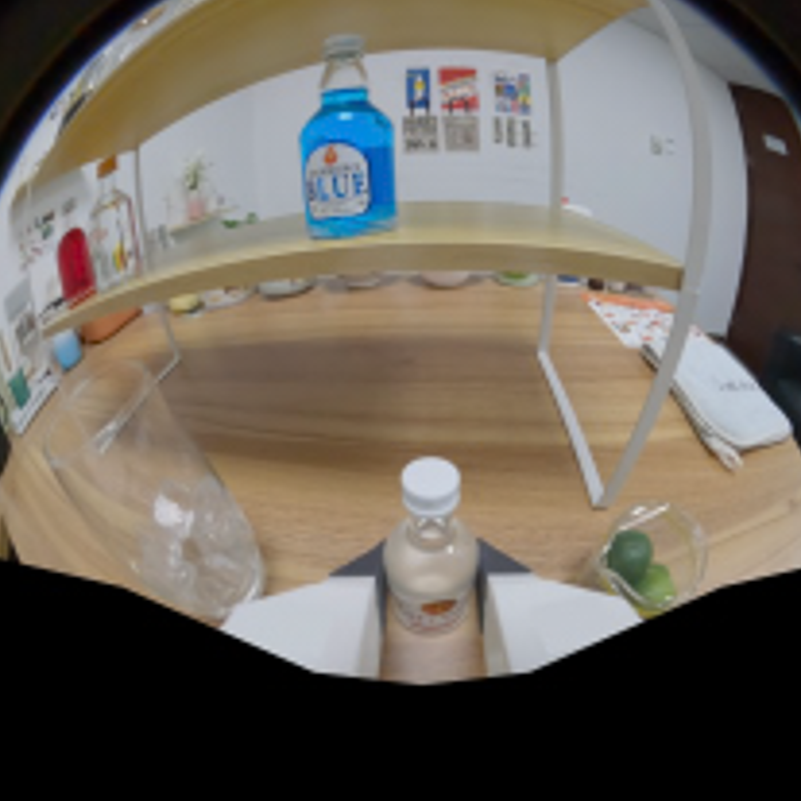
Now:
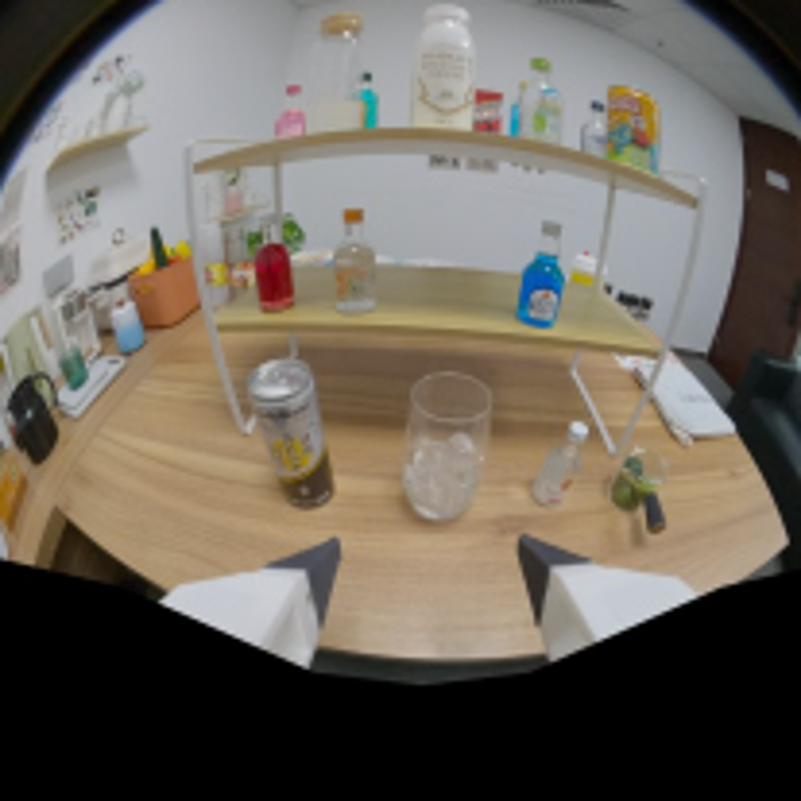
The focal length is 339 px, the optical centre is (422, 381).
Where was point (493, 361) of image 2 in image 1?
[414, 348]
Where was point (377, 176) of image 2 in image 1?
hidden
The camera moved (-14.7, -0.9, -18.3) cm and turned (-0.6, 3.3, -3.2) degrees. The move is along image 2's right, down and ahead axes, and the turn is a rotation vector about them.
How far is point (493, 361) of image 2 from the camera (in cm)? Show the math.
In image 1: (414, 348)
Lens distortion: small
Without the rotation = (414, 348) rotated by (0.6, -3.3, 3.2) degrees = (396, 343)
Shift in x = 396 - 493 = -97 px
Pixels from centre = 396 - 422 = -26 px
Depth = (focal length × move right - pixels from centre × move ahead) / shift = (339 × (-14.7) - (-26) × (-18.3)) / (-97) = (-4983.3 - 475.8) / (-97) = -5459.1 / (-97) = 56.3 cm
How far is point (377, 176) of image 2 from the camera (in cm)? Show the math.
In image 1: hidden, so can't triangulate
Depth ≈ 173.8 cm
